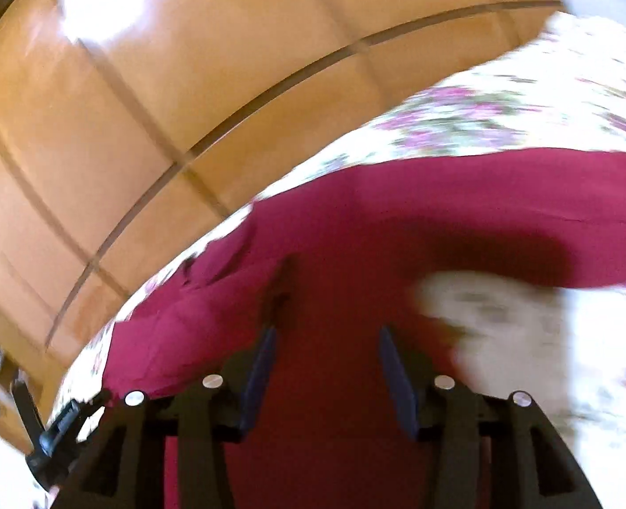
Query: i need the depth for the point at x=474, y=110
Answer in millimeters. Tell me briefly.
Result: The point at x=474, y=110 lies at roughly 280 mm from the camera.
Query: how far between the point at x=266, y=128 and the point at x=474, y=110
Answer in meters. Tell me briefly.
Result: The distance from the point at x=266, y=128 to the point at x=474, y=110 is 0.354 m.
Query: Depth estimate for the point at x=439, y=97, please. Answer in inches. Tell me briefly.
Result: The point at x=439, y=97 lies at roughly 13.9 in from the camera.
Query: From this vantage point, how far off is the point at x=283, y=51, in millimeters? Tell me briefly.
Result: The point at x=283, y=51 lies at roughly 387 mm from the camera.
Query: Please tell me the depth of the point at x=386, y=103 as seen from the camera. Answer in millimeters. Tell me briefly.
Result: The point at x=386, y=103 is at a depth of 465 mm.
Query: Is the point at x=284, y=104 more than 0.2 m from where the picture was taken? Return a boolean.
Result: true
